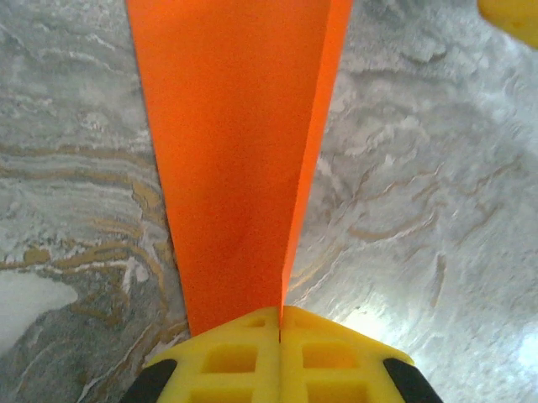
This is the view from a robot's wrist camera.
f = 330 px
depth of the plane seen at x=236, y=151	11 cm
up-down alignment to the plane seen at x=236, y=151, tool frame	up by 4 cm
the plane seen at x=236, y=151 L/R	left
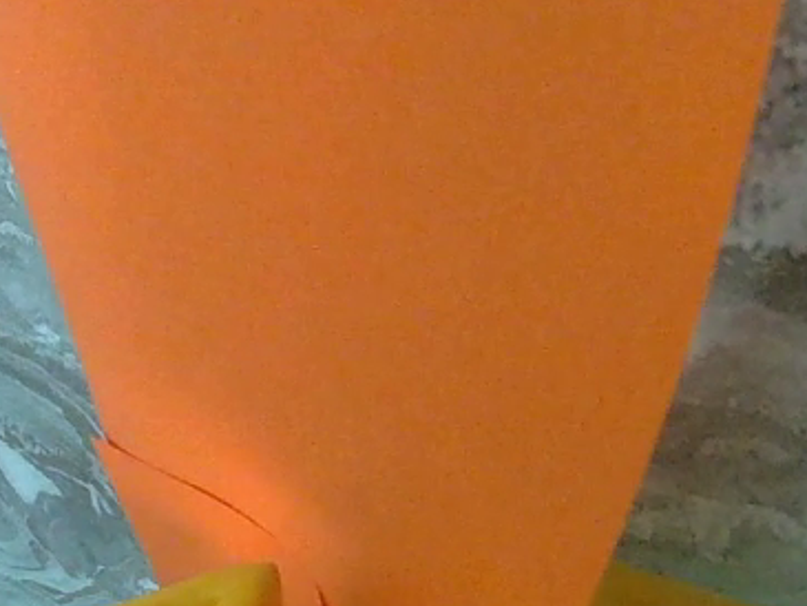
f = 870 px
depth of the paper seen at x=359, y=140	8 cm
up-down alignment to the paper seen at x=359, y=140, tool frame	up by 5 cm
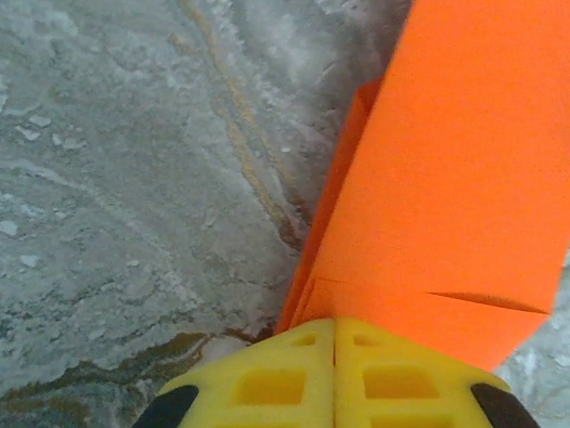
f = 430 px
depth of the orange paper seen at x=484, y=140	11 cm
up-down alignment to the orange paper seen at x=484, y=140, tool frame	up by 3 cm
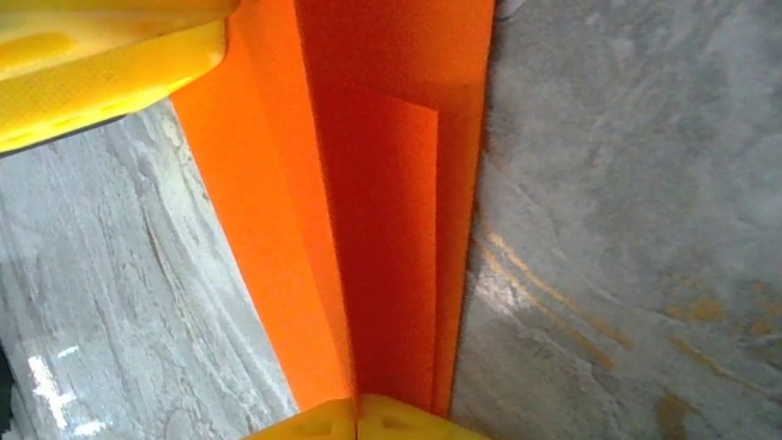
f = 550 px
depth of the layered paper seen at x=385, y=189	8 cm
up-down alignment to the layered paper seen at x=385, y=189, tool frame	up by 4 cm
